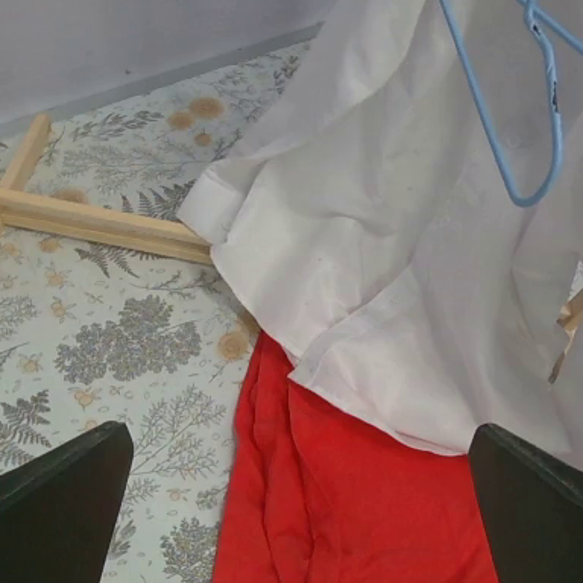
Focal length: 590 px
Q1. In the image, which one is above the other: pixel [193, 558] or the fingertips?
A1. In the image, the fingertips are above pixel [193, 558].

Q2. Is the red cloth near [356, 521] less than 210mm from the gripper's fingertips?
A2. No.

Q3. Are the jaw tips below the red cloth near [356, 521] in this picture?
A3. No.

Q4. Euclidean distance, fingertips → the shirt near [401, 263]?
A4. It measures 43.7cm.

